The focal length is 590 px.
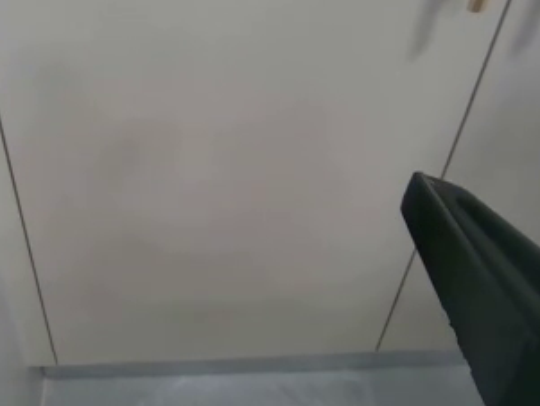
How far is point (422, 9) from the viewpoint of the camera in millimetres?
476

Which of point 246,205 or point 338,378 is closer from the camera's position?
point 246,205

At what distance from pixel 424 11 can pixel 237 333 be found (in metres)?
0.407

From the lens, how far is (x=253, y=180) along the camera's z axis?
557mm

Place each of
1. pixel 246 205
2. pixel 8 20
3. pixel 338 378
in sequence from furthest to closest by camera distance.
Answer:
pixel 338 378 > pixel 246 205 > pixel 8 20

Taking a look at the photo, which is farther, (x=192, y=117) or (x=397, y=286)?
(x=397, y=286)

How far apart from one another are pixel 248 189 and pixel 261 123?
0.073 m

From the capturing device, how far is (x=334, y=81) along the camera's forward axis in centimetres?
50.3

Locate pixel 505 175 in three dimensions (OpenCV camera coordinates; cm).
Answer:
(21.7, -2.5, 60.8)

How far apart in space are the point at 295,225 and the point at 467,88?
7.61 inches

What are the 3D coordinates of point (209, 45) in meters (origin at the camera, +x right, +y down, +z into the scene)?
(-0.048, -0.122, 0.461)

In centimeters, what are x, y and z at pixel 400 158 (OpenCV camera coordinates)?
(11.5, -3.9, 56.9)

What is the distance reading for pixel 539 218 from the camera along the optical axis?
2.152 feet

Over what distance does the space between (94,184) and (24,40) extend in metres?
0.149

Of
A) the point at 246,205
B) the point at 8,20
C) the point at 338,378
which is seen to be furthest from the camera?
the point at 338,378

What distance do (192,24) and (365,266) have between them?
33.5 centimetres

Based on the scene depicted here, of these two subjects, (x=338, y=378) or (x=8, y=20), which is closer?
(x=8, y=20)

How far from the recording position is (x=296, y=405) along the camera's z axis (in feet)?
2.611

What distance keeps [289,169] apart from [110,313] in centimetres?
26.8

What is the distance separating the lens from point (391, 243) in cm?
64.3

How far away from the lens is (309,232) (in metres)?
0.613

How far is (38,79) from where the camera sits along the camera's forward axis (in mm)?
448

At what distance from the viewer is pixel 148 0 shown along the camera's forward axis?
42.8 cm
